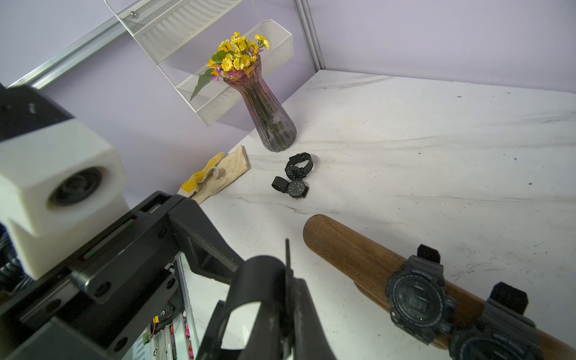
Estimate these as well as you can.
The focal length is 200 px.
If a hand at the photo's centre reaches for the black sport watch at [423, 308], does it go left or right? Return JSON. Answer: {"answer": "right"}
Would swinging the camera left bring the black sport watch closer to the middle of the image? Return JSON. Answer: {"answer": "no"}
